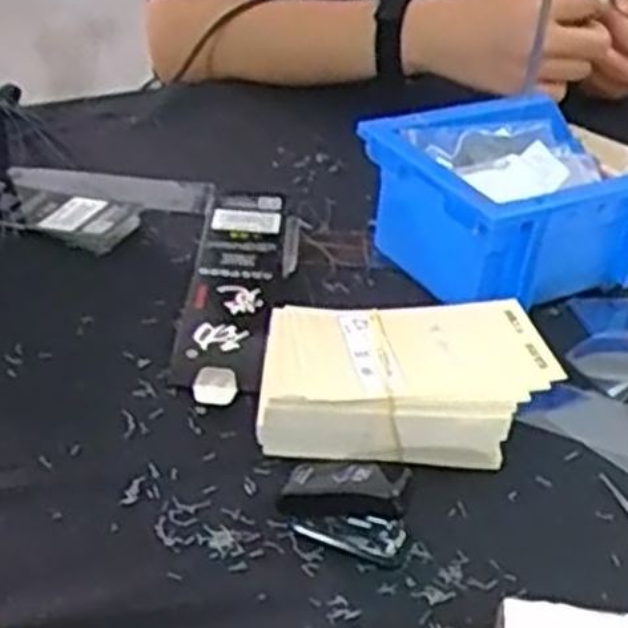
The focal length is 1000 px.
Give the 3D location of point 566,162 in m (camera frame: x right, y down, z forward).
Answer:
(0.158, -0.094, 0.630)

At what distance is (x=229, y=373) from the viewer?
0.50m

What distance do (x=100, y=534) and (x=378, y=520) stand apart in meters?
0.12

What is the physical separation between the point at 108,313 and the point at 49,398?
7.1 centimetres

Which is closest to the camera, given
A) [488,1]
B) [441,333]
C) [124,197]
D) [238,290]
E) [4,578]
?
[4,578]

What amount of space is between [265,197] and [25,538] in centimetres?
31.6

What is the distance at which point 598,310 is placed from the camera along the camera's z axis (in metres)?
0.60

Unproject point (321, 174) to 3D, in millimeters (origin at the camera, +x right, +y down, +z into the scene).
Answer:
(5, -96, 700)

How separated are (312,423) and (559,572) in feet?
0.41

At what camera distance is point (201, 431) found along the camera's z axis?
462 mm

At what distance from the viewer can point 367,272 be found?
1.986 feet

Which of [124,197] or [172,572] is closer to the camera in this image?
[172,572]

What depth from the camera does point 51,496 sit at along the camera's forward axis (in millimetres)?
422

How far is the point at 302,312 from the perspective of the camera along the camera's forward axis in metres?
0.49

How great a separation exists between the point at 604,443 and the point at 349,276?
0.19 metres

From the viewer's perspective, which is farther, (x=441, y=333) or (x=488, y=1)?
(x=488, y=1)

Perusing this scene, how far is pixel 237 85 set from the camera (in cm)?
81.6

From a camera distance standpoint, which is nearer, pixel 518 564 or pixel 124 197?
pixel 518 564

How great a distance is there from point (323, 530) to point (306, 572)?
0.02m

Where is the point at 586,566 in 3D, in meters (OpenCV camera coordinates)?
(0.115, 0.107, 0.415)

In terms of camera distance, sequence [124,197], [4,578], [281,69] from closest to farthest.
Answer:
[4,578], [124,197], [281,69]

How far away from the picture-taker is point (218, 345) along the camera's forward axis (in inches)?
20.23

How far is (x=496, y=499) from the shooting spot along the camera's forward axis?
44.2cm
